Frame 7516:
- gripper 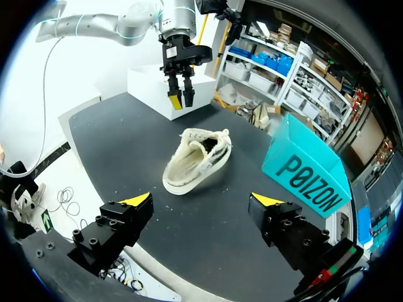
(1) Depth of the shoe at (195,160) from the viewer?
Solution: Approx. 36 centimeters
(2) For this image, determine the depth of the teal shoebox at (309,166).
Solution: Approx. 31 centimeters
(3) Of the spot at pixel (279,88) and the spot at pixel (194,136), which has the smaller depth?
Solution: The spot at pixel (194,136)
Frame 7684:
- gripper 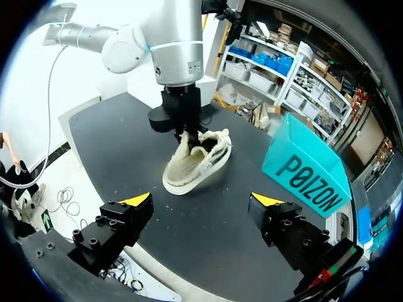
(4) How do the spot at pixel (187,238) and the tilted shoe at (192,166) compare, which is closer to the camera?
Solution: The spot at pixel (187,238)
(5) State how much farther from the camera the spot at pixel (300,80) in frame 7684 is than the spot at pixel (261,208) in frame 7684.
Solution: Approx. 130 centimeters
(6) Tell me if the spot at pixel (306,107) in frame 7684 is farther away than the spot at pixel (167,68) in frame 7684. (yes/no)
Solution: Yes
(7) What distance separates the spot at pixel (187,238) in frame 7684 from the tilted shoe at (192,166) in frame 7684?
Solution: Approx. 18 centimeters
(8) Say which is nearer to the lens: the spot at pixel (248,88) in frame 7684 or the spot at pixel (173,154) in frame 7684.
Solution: The spot at pixel (173,154) in frame 7684
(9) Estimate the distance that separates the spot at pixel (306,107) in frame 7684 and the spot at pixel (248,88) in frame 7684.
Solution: Approx. 111 centimeters
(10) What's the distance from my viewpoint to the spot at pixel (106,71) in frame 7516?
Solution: Approx. 100 centimeters
